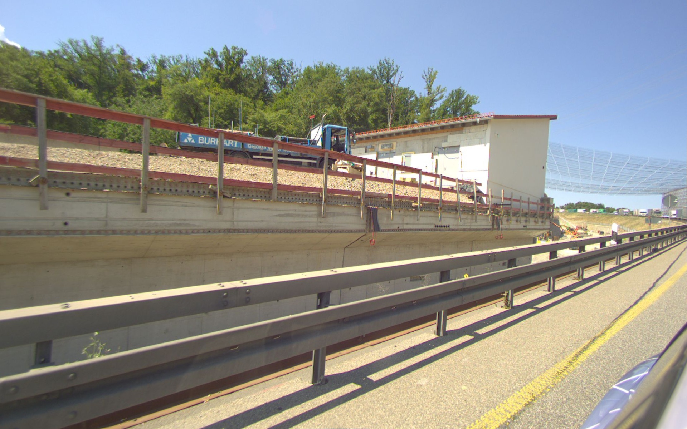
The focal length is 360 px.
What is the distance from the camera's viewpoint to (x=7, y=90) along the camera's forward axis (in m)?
5.99

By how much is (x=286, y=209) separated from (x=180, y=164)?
10.5 ft

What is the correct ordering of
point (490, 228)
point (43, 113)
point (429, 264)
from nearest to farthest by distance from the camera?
point (43, 113), point (429, 264), point (490, 228)

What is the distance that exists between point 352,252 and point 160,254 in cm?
673

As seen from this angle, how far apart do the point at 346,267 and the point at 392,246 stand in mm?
2723

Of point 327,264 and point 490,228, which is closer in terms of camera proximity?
point 327,264

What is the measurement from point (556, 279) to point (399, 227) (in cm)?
570

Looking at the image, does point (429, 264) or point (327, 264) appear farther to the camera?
point (429, 264)

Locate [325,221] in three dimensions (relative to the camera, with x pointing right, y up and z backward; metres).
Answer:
(-0.42, -0.33, -10.96)

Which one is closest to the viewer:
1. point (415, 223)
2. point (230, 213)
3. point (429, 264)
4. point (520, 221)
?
point (230, 213)

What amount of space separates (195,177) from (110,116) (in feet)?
6.54

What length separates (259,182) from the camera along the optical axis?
11261 millimetres

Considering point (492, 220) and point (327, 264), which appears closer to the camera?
point (327, 264)

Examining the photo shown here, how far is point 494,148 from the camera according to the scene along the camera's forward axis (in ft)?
66.3

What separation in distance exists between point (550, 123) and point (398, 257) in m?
19.3

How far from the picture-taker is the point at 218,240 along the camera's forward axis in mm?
9068

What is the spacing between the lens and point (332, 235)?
1145cm

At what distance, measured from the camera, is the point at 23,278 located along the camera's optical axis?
281 inches

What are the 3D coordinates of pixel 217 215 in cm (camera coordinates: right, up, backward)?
(-295, -13, -865)

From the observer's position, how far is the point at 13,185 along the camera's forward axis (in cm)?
616

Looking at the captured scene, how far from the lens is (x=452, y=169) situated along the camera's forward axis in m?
21.4

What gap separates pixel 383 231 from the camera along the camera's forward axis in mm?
12783

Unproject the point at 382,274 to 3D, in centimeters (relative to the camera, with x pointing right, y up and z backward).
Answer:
(179, -254, -1455)
